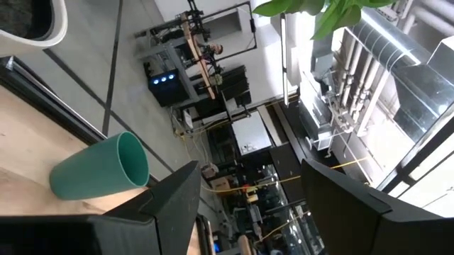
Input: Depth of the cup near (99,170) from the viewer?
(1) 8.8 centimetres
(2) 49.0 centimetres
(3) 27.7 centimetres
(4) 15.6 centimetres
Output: 3
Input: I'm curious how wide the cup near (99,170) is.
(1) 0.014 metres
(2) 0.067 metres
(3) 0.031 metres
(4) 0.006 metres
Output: 2
